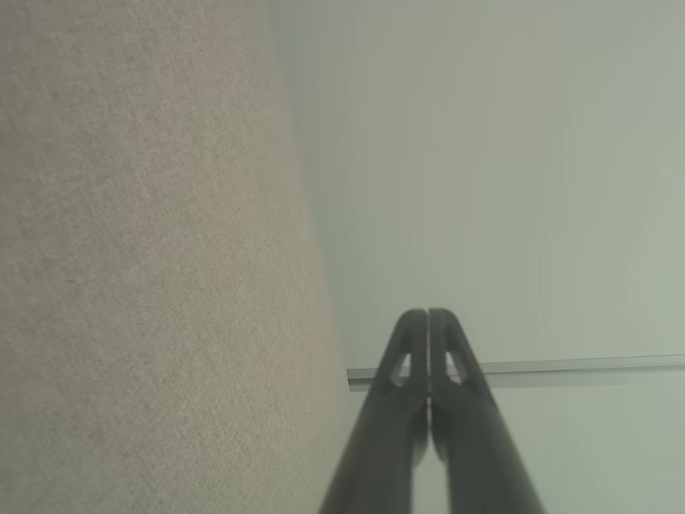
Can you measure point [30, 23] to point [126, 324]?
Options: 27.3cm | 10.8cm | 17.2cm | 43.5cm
10.8cm

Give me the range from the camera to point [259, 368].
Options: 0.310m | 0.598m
0.310m

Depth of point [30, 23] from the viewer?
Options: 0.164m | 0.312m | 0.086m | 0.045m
0.164m

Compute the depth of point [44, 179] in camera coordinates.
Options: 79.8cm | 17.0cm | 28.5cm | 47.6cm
17.0cm

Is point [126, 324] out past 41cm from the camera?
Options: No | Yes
No

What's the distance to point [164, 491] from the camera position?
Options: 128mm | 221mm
221mm

